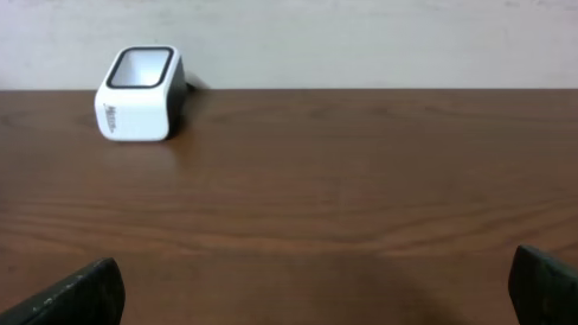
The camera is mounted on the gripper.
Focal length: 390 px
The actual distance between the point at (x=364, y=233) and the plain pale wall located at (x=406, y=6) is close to 0.358 m.
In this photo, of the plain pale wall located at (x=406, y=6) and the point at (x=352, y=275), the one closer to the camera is the point at (x=352, y=275).
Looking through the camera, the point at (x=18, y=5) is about 0.571 m away.
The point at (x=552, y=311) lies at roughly 0.077 m from the camera.
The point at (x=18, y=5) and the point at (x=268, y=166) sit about 0.463 m from each other.
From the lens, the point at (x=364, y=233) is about 0.342 m away.
